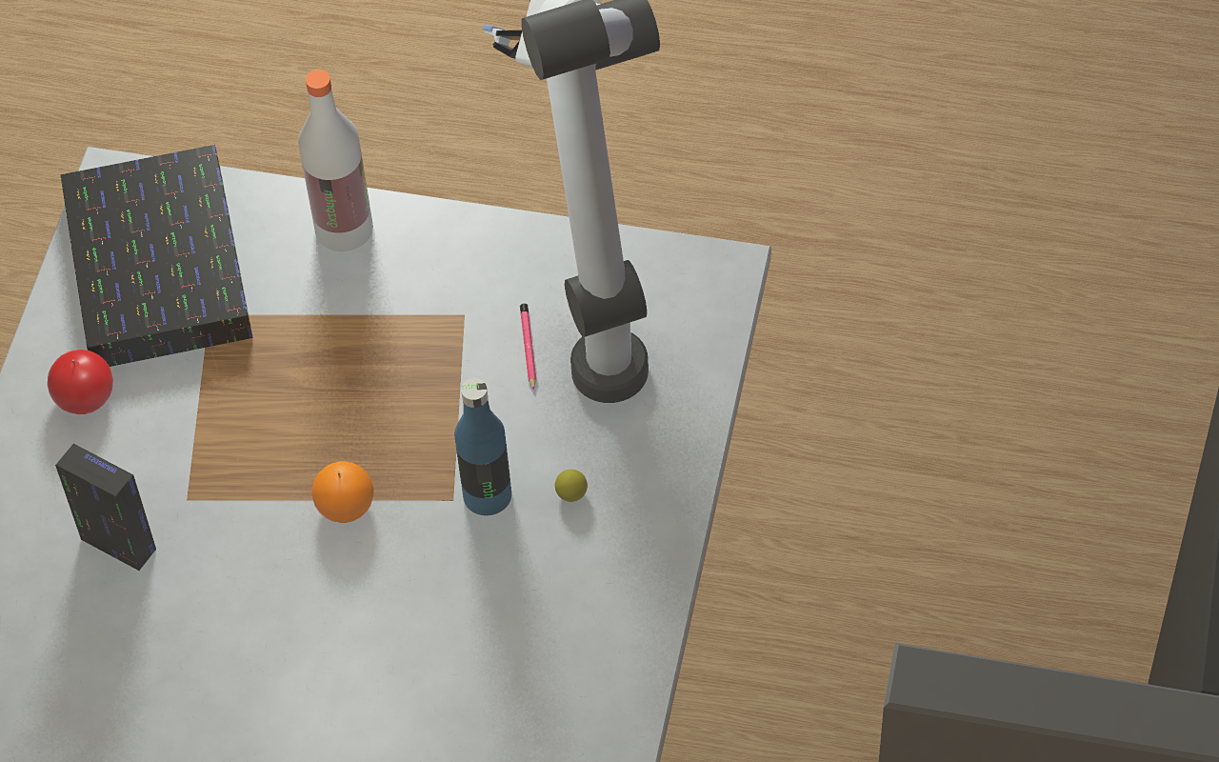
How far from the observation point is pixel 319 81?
11.997 ft

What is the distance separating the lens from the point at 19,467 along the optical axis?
12.189 ft

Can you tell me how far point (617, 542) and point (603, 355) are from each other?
235mm

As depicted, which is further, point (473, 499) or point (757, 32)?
point (757, 32)

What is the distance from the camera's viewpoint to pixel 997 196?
15.460 ft

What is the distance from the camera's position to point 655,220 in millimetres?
4708

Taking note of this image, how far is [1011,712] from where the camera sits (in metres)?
2.631

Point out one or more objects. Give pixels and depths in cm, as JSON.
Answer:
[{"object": "pencil", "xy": [528, 344], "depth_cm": 378.2}]

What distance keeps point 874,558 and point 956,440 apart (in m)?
0.240

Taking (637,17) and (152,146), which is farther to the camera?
(152,146)

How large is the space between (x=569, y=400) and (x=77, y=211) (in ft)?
2.274

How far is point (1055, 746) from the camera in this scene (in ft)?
8.649

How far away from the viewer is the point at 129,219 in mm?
3864

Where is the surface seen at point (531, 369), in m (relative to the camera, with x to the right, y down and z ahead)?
(-0.097, -0.015, 3.760)

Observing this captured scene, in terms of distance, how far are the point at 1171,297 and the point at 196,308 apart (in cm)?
160.2

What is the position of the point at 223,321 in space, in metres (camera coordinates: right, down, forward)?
(-0.485, -0.075, 3.770)

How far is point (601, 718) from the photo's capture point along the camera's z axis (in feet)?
11.455
